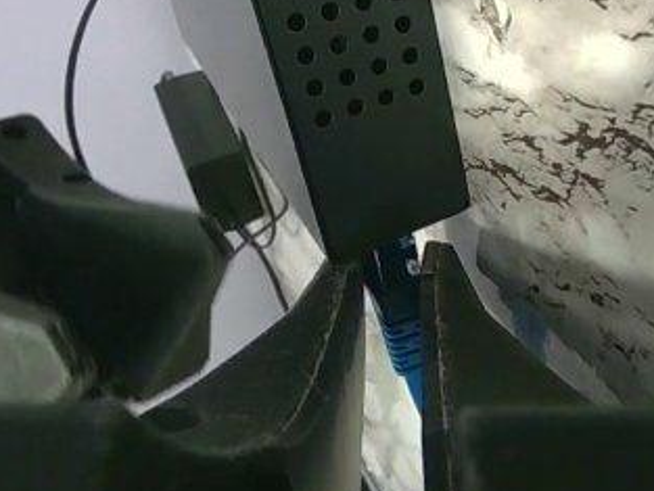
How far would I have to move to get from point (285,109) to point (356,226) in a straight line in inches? 1 inch
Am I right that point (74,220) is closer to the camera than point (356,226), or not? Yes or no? No
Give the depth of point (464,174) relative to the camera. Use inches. 5 inches
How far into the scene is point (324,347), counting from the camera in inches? 4 inches
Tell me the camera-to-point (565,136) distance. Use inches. 4 inches
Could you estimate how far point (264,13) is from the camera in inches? 4 inches
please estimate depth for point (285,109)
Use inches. 5 inches
